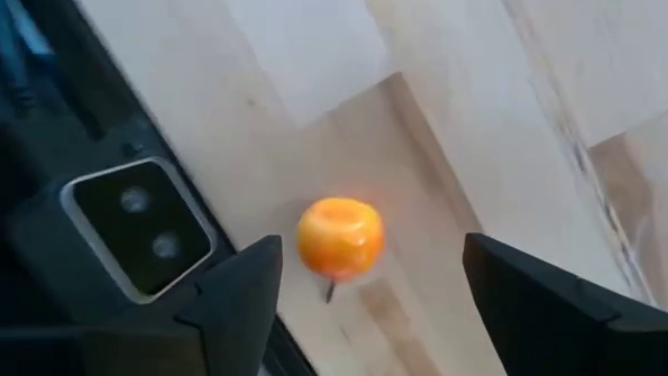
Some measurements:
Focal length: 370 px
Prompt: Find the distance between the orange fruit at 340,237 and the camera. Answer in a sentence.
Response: The camera sees the orange fruit at 340,237 at a depth of 11.8 centimetres.

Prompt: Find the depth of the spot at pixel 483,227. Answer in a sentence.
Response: The camera depth at the spot at pixel 483,227 is 13.5 centimetres.

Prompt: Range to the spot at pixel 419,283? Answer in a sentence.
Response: From where the picture was taken, the spot at pixel 419,283 is about 14.5 centimetres away.

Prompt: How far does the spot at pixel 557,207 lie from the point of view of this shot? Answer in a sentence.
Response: The z-distance from the camera to the spot at pixel 557,207 is 12.9 centimetres.

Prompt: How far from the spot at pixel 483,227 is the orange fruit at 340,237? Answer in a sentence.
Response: The estimated distance from the spot at pixel 483,227 to the orange fruit at 340,237 is 5.7 centimetres.

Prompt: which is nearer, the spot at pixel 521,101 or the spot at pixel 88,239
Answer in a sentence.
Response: Checking the spot at pixel 521,101 against the spot at pixel 88,239, the one with less depth is the spot at pixel 88,239.

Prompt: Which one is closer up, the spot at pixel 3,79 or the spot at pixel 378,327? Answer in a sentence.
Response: From the camera's viewpoint, the closer of the spot at pixel 3,79 and the spot at pixel 378,327 is the spot at pixel 3,79.

